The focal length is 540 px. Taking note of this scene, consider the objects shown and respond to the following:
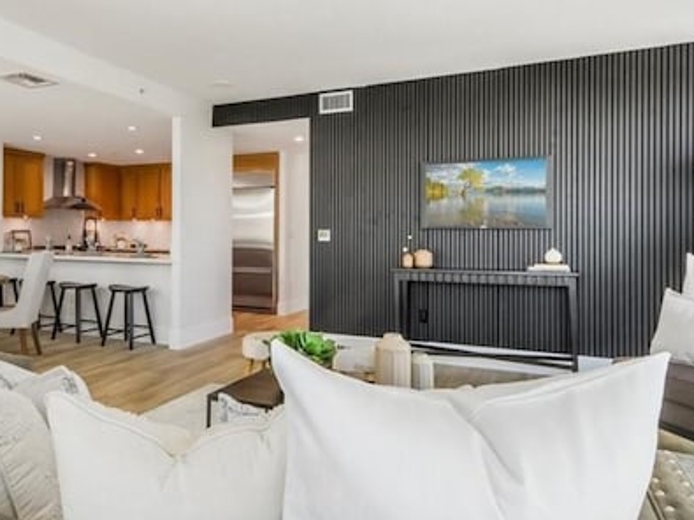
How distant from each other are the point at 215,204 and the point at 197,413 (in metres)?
2.87

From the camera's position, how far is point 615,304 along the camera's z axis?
4.50 meters

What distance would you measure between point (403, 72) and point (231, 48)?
1587mm

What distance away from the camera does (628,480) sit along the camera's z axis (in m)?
0.67

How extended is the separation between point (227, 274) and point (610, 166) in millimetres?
3853

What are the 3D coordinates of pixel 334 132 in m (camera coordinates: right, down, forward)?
(-0.13, -1.26, 5.28)

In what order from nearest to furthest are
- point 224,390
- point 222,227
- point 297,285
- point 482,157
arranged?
point 224,390
point 482,157
point 222,227
point 297,285

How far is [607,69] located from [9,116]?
5.73m

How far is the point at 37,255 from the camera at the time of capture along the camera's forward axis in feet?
14.4

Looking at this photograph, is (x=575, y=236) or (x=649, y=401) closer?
(x=649, y=401)

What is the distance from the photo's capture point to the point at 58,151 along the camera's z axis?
24.9ft

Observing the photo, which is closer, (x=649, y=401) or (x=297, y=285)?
(x=649, y=401)

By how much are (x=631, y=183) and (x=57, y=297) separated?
547 centimetres

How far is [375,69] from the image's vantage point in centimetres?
460

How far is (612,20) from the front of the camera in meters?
3.62

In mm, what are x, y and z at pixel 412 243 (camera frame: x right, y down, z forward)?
(583, -164, 5053)

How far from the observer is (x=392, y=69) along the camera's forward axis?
4.61m

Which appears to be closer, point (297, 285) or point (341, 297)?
point (341, 297)

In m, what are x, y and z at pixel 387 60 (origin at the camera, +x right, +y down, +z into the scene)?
(0.32, -1.62, 4.34)

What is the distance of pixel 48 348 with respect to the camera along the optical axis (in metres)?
4.89

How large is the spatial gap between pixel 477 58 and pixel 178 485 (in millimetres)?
4331

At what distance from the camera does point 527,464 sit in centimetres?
64

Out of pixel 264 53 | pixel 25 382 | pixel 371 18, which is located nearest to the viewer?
pixel 25 382
